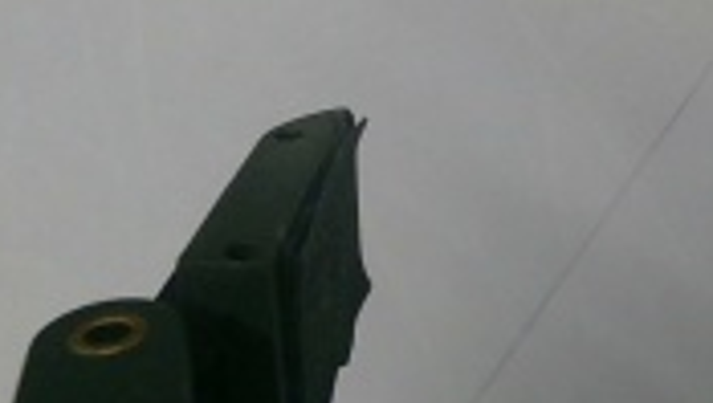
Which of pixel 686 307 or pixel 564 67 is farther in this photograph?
pixel 564 67

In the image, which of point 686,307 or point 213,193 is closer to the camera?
point 686,307

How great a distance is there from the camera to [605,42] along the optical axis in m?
0.181

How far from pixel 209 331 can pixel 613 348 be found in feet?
0.315

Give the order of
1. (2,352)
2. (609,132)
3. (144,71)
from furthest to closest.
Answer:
(144,71) → (2,352) → (609,132)

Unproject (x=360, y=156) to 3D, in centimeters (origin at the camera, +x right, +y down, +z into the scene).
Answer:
(0.1, -0.9, 18.7)

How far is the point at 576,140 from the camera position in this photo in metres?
0.172

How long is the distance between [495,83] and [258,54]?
2.27 inches

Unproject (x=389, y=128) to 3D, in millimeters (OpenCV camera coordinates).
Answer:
(7, -16, 188)

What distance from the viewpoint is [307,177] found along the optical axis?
0.292ft

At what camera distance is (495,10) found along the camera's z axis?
194 millimetres

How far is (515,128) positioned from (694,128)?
0.036 m

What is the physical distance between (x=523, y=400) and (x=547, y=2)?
88 millimetres

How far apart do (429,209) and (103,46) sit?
0.099 m

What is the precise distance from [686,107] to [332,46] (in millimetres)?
81

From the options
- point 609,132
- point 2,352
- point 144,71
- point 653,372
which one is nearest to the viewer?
point 653,372

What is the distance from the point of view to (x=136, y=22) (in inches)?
8.95

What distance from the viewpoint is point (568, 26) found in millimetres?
186

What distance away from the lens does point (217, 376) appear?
0.076 meters

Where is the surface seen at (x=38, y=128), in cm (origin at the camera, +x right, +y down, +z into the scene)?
(-7.3, -1.8, 22.0)

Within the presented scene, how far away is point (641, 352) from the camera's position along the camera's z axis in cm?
15.0

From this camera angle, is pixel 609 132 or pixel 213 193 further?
pixel 213 193

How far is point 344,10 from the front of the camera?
20.8 cm
